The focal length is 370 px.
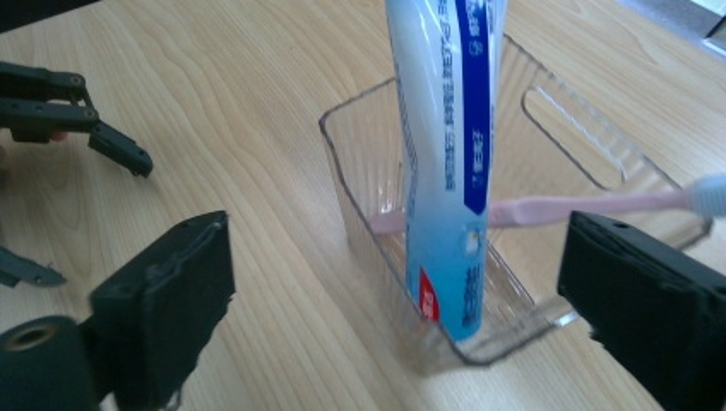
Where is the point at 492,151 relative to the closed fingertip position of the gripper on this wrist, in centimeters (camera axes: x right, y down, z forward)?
(4.1, -2.7, 3.1)

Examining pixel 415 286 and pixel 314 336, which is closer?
pixel 415 286

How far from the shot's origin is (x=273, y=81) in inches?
12.35

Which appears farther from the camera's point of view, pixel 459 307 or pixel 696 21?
pixel 696 21

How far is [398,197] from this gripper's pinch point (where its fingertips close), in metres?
0.139

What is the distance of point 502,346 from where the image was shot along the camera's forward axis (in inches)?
7.66

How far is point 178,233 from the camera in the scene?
81 millimetres

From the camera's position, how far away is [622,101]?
0.960 ft

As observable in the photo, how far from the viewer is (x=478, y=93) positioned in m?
0.134

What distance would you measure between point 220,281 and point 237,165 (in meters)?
0.202

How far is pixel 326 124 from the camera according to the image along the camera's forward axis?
15.4 centimetres

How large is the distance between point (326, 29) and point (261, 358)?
11.23 inches

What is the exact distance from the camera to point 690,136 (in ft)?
0.901

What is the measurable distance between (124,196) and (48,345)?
0.246m

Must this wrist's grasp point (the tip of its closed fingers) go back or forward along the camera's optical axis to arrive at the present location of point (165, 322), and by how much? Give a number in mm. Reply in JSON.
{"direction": "back", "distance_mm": 48}

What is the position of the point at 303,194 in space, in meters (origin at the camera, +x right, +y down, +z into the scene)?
(-0.040, -0.007, 0.258)

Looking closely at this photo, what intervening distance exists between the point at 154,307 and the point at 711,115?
1.262 feet

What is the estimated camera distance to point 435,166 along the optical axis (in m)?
0.143

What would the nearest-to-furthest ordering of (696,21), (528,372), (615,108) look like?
(528,372) → (615,108) → (696,21)

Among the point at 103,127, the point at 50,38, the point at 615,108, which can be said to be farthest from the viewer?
the point at 50,38

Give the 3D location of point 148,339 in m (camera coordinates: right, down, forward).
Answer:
(-0.035, 0.022, 0.060)

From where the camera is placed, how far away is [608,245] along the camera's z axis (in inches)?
3.02

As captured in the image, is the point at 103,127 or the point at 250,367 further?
the point at 103,127

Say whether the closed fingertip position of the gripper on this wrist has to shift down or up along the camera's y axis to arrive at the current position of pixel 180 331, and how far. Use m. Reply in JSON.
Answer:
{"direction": "down", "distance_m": 0.017}

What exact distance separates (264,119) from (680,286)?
0.278 m

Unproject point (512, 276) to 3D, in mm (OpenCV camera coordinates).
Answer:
(91, 43, 225)
